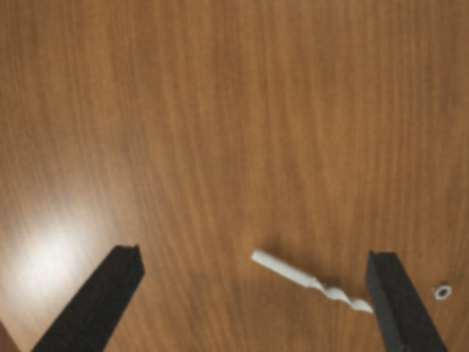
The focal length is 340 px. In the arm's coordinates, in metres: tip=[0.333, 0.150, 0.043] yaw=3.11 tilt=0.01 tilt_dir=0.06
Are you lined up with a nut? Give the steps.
Nut: at (441, 293)
Spot straight below the gripper: (269, 160)
Gap right in the image ≈ 0.130 m
Gap up in the image ≈ -0.107 m
Image right, in the arm's axes = (cos(yaw), sin(yaw)) = (cos(3.11), sin(3.11)) = (-1.000, 0.032)
Image up, in the arm's axes = (-sin(yaw), cos(yaw)) = (-0.032, -1.000)
Move = gap right · image right + gap up · image up = 0.130 · (-1.000, 0.032) + (-0.107) · (-0.032, -1.000) = (-0.127, 0.111) m
New position = tip + move = (0.333, 0.150) + (-0.127, 0.111) = (0.206, 0.261) m
Length of the move = √((-0.127)² + 0.111²) = 0.169 m
Lined up (within 0.02 m)? 0.169 ≥ 0.02, so no
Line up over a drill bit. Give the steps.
Drill bit: at (305, 279)
Spot straight below the gripper: (269, 160)
Gap right in the image ≈ 0.024 m
Gap up in the image ≈ -0.081 m
Image right, in the arm's axes = (cos(yaw), sin(yaw)) = (cos(3.11), sin(3.11)) = (-1.000, 0.032)
Image up, in the arm's axes = (-sin(yaw), cos(yaw)) = (-0.032, -1.000)
Move = gap right · image right + gap up · image up = 0.024 · (-1.000, 0.032) + (-0.081) · (-0.032, -1.000) = (-0.021, 0.082) m
New position = tip + move = (0.333, 0.150) + (-0.021, 0.082) = (0.312, 0.232) m
Length of the move = √((-0.021)² + 0.082²) = 0.085 m
Lined up before the move (within 0.02 m)? 0.085 ≥ 0.02, so no
